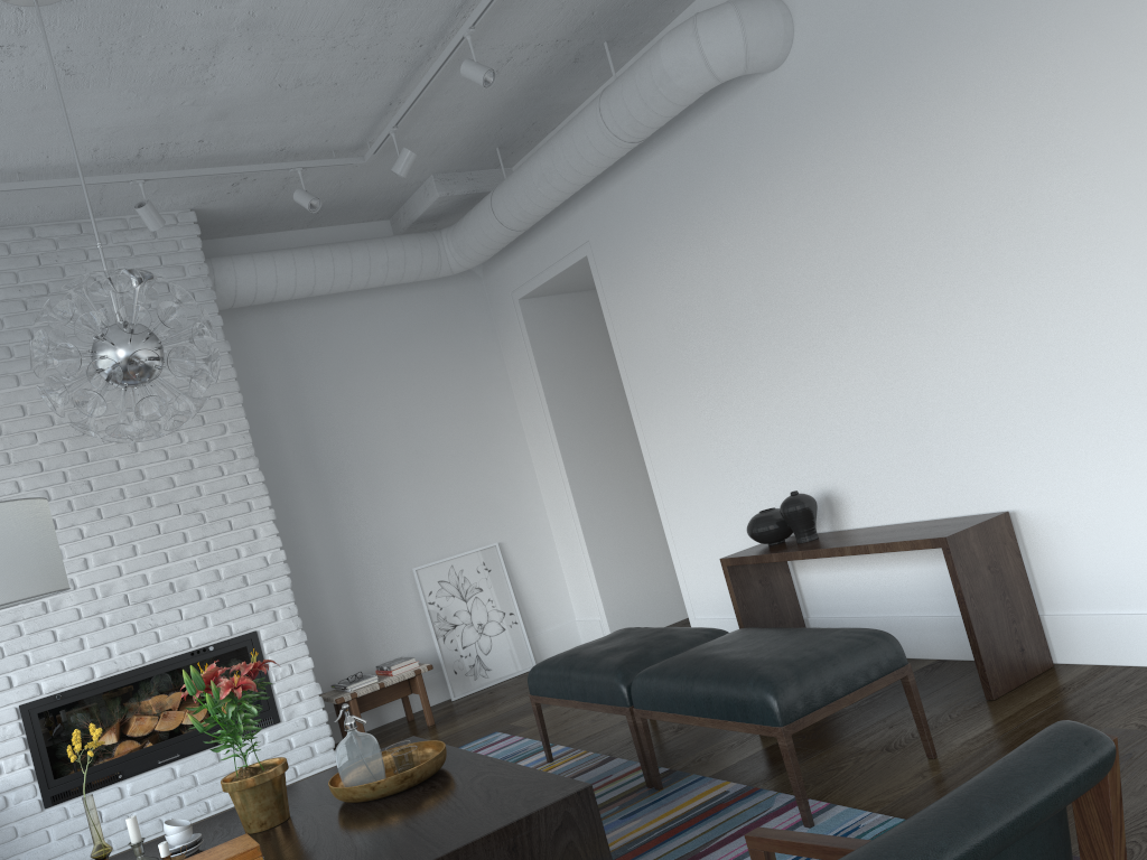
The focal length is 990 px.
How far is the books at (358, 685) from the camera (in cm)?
584.7
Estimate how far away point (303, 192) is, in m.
5.186
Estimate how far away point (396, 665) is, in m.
5.992
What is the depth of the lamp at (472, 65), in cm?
425.2
